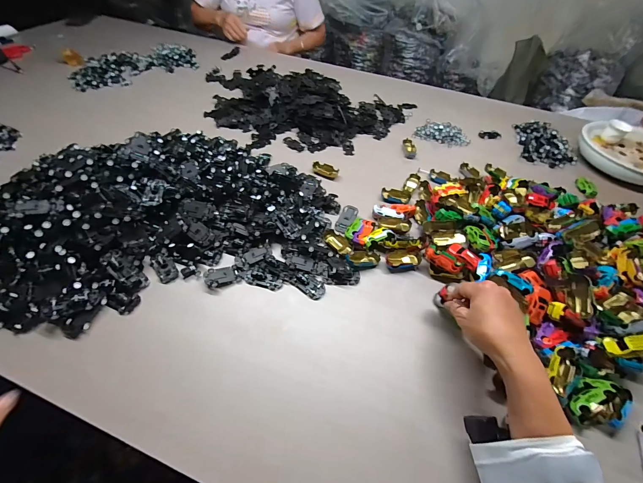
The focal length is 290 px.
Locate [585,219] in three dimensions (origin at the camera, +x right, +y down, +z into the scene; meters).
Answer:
(0.495, -0.042, 0.553)

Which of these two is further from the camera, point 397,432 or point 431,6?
point 431,6

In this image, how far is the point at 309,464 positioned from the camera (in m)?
0.356

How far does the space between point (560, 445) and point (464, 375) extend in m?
0.127

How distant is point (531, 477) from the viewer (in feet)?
0.914

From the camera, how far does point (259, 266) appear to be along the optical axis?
19.78 inches

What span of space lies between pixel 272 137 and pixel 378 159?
0.281 m

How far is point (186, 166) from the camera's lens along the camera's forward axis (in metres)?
0.591

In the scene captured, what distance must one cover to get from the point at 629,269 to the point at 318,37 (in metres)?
1.365

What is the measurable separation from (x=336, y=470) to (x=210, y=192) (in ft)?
1.559

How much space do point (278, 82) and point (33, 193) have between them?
63.5 cm

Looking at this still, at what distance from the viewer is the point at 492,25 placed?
1967 millimetres

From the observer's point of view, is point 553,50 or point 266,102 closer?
point 266,102

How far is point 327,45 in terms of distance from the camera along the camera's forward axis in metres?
2.271

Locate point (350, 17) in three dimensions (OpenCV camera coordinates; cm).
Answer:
(19.3, -151.3, 199.1)

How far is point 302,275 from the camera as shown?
0.496m

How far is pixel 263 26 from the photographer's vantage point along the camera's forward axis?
123.6cm

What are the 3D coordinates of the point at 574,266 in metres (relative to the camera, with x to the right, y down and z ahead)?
(0.425, 0.042, 0.495)

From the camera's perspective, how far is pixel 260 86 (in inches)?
34.16

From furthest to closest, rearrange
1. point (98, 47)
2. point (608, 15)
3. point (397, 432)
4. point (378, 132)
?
point (608, 15) → point (98, 47) → point (378, 132) → point (397, 432)

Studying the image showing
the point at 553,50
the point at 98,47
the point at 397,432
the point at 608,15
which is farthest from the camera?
the point at 553,50

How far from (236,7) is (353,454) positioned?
1.496 meters

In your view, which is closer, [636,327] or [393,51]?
[636,327]
